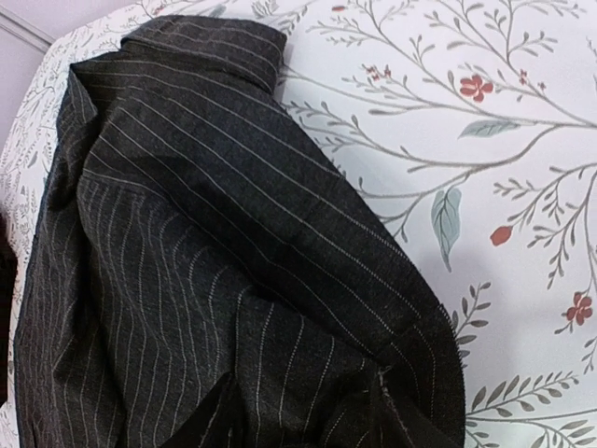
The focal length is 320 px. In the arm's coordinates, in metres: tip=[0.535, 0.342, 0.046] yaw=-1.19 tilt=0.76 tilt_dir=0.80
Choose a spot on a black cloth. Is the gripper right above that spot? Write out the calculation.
Black cloth: at (208, 257)
Going straight down, the gripper lands at: (310, 380)
Gap right in the picture ≈ -0.039 m
Gap up in the picture ≈ 0.045 m
Picture right, in the arm's axes = (cos(yaw), sin(yaw)) = (cos(-1.19), sin(-1.19)) = (0.372, -0.928)
Picture up, in the arm's axes = (-sin(yaw), cos(yaw)) = (0.928, 0.372)
Move = gap right × picture right + gap up × picture up = -0.039 × (0.372, -0.928) + 0.045 × (0.928, 0.372) = (0.027, 0.053) m
Goal = tip + move = (0.535, 0.342) + (0.027, 0.053) = (0.562, 0.395) m
Length of the move = √(0.027² + 0.053²) = 0.059 m
Lined up (within 0.02 m)? 0.059 ≥ 0.02, so no
